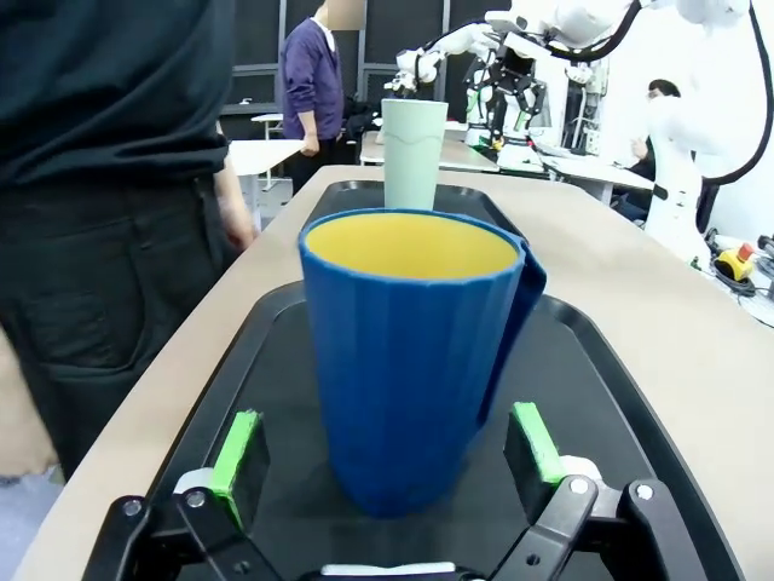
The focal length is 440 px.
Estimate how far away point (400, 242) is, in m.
0.188
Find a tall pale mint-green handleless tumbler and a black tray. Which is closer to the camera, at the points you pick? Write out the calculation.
Tall pale mint-green handleless tumbler: at (415, 124), depth: about 52.2 cm
Black tray: at (342, 196), depth: about 66.5 cm
Depths: 52.2 < 66.5
Answer: tall pale mint-green handleless tumbler
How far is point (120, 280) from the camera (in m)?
0.324
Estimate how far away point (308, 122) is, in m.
1.984
